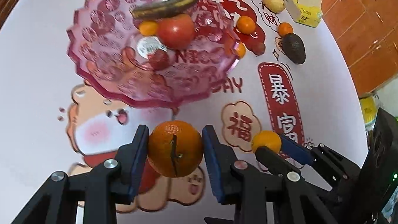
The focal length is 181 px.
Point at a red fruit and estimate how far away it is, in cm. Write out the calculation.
Pixel: (158, 59)
Endpoints: (150, 65), (168, 55)
Size in pixels = √((168 − 150)² + (65 − 55)²) = 21 px
Real size ≈ 3.4 cm
Depth = focal length × real size / size in pixels = 181 × 3.4 / 21 = 29.3 cm
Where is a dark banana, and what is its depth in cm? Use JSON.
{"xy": [166, 5], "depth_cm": 27.0}
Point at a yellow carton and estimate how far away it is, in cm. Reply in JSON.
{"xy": [303, 8], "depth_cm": 44.0}
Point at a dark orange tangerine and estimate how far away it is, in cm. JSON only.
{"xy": [175, 152], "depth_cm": 10.3}
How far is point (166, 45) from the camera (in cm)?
29.8
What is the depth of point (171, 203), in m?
0.219
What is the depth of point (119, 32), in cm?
31.9
